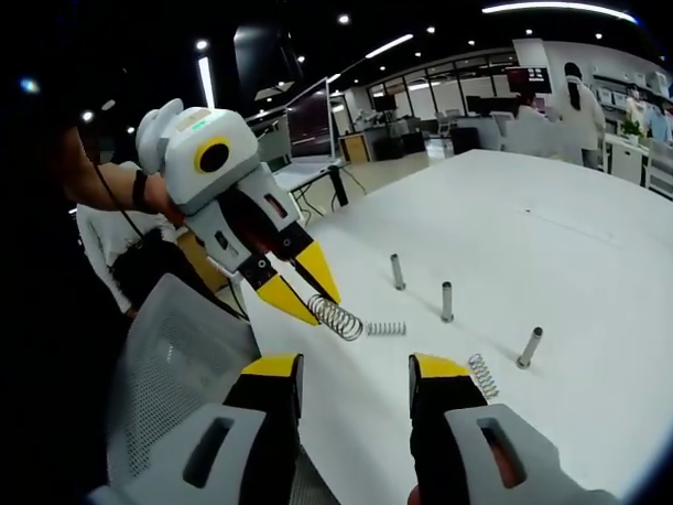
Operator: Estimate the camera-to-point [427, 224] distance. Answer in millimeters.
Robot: 473
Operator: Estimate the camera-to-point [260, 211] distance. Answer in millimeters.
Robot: 174
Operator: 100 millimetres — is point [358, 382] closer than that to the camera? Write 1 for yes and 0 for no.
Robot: 0
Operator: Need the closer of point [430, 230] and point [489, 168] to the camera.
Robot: point [430, 230]
